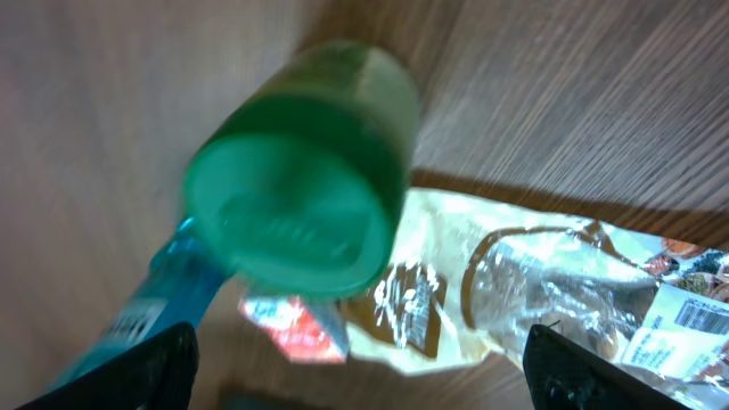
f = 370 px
The point at (33, 180) sits 25.9 cm from the camera.
Of the point at (289, 230) and the point at (198, 75), the one farther from the camera is the point at (198, 75).
The point at (451, 137) lies at a distance from the point at (198, 75) of about 12.5 cm.
Comparing how far the point at (451, 137) and the point at (412, 22) are from the camera, the farther is the point at (451, 137).
Relative to the camera, the point at (514, 139) sits at a depth of 16.5 cm.
